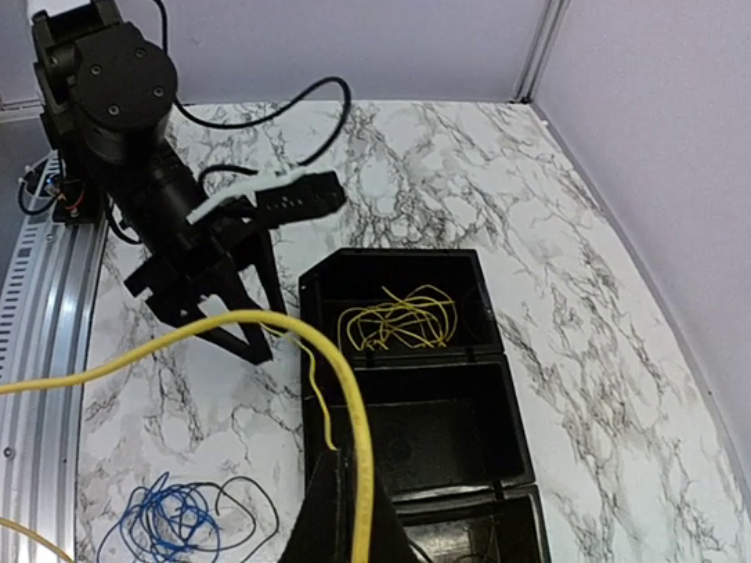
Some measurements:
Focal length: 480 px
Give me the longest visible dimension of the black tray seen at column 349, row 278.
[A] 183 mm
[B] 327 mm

A

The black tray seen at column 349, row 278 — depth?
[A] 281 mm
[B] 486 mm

B

